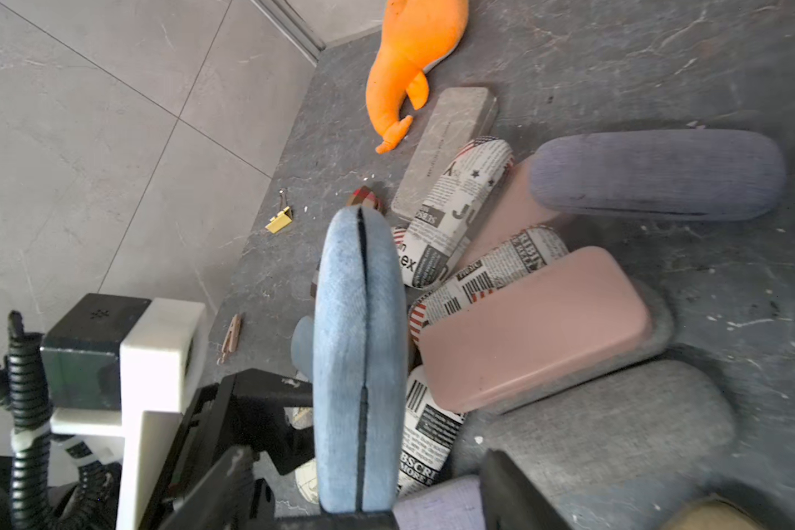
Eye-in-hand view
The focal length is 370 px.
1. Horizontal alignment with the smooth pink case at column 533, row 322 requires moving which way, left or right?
Going by the photo, right.
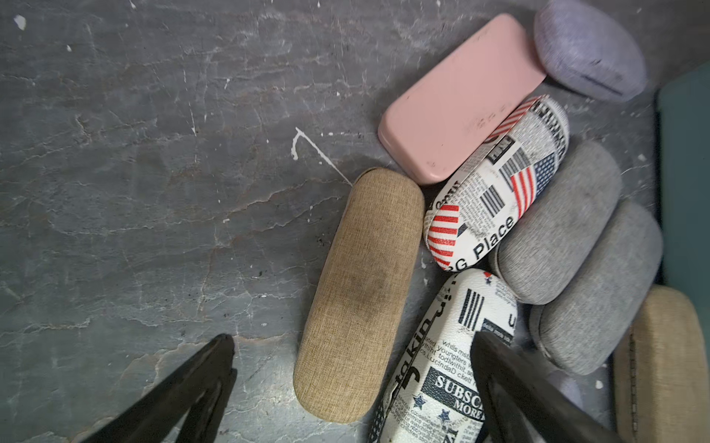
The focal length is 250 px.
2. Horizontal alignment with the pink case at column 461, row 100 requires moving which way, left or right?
Going by the photo, right.
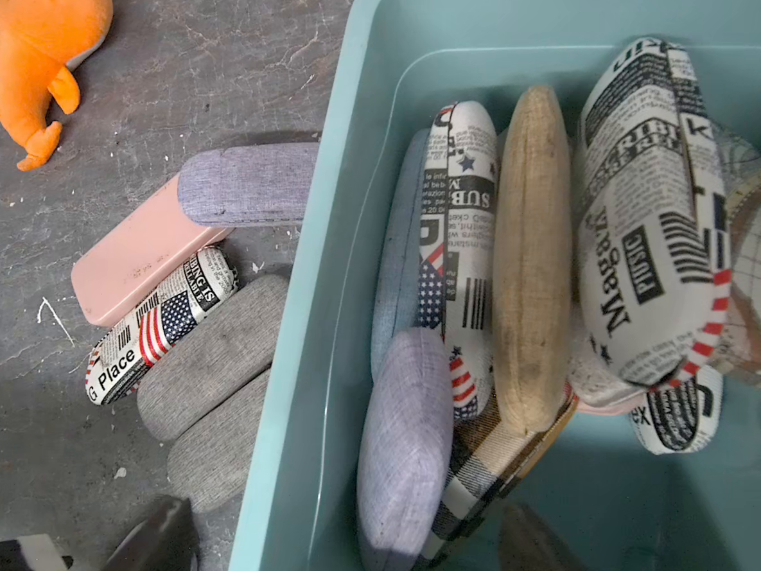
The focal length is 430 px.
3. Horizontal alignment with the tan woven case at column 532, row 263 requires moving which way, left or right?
Going by the photo, right.
